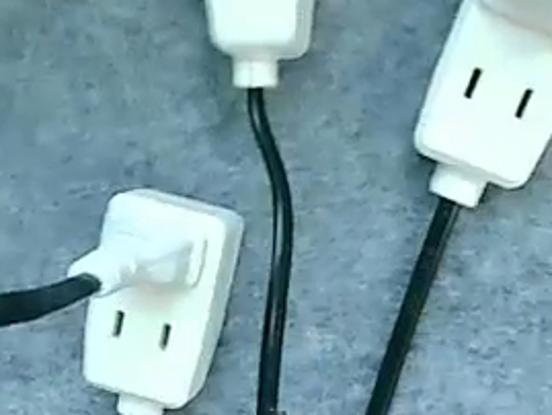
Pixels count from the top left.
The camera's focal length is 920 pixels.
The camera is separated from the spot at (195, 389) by 22.6 centimetres.
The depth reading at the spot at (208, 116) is 23.0 centimetres.
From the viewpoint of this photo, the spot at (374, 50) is 22.2 centimetres away.
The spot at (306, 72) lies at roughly 22.6 centimetres from the camera.
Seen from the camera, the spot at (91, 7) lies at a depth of 23.3 centimetres.
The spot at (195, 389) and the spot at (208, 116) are 6.7 centimetres apart.
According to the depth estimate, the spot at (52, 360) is 24.4 centimetres from the camera.
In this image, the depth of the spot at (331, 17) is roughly 22.3 centimetres.
